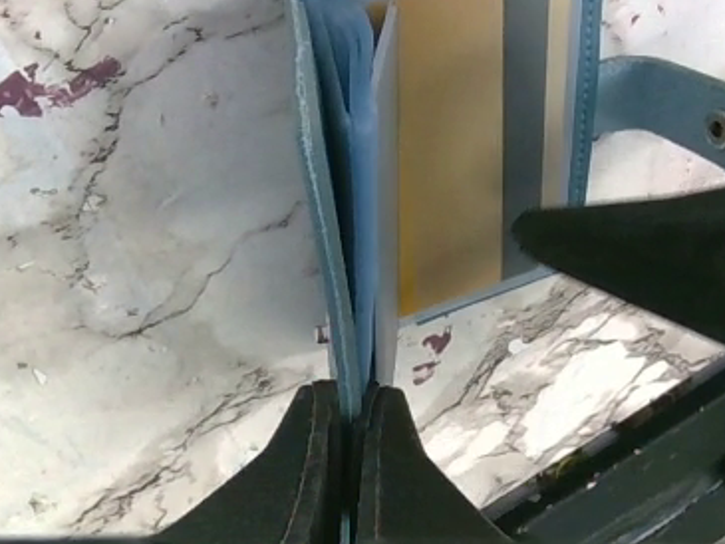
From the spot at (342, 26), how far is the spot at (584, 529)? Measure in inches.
My estimate is 10.9 in.
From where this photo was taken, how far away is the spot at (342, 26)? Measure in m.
Roughly 0.145 m.
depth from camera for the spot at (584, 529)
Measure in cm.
Its depth is about 34.5 cm.
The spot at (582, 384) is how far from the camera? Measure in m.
Close to 0.287 m.
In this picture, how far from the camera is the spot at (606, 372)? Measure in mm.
The camera is 290 mm from the spot at (606, 372).
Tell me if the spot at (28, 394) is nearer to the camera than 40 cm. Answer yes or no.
yes
